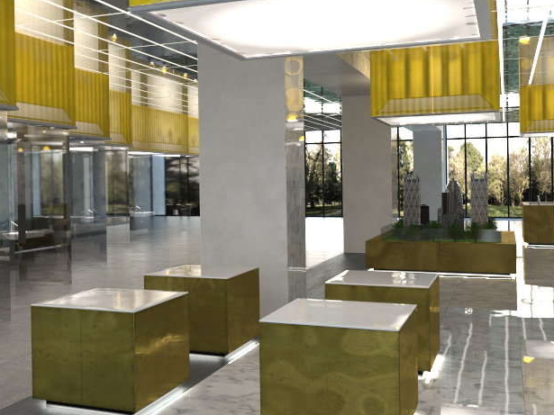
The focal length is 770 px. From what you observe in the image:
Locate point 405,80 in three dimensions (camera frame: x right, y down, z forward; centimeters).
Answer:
(325, -330, 2091)

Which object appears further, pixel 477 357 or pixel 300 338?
pixel 477 357

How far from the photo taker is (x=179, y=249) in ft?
92.7

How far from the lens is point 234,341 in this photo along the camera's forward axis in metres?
11.1

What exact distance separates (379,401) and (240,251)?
6922mm

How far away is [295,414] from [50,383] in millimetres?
2709

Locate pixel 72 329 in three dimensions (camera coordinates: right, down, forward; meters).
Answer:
(-2.20, 1.33, 8.10)

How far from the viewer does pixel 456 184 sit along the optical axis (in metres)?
25.1

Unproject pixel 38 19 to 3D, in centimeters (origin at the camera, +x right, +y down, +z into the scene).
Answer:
(-485, -388, 1514)

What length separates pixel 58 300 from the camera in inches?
337

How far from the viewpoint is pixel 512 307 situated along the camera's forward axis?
1600 centimetres

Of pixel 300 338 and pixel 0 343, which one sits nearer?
pixel 300 338

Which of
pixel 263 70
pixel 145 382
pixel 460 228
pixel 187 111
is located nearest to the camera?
pixel 145 382

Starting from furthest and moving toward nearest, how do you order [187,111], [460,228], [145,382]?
[187,111] → [460,228] → [145,382]

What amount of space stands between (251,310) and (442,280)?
30.4 feet

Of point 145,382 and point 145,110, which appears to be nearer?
point 145,382

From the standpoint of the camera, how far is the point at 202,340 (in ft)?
35.8

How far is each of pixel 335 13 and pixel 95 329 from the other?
409 cm

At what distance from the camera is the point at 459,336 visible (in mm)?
12994

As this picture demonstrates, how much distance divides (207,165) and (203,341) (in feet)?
13.5

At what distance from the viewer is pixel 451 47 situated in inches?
810

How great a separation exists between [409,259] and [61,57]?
10.5m

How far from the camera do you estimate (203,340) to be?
1090 cm
